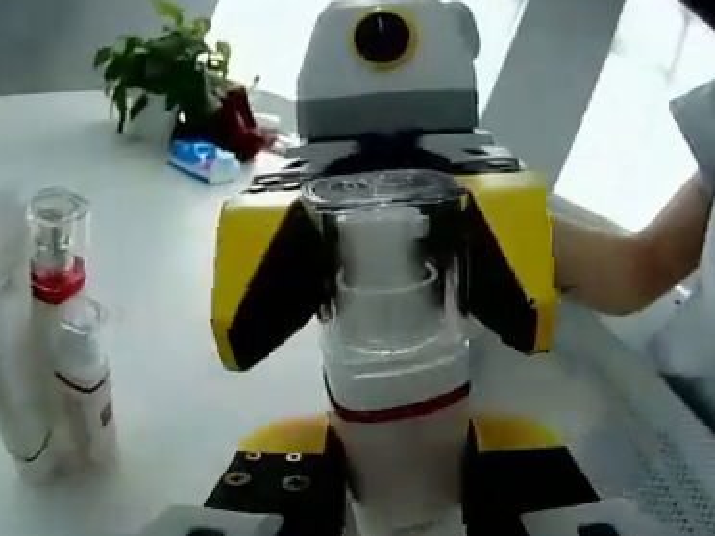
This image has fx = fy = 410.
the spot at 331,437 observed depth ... 10 centimetres
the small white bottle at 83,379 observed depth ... 17 centimetres
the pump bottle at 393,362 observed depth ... 8 centimetres
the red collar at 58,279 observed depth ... 18 centimetres
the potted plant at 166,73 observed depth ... 78 centimetres
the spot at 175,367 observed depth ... 33 centimetres
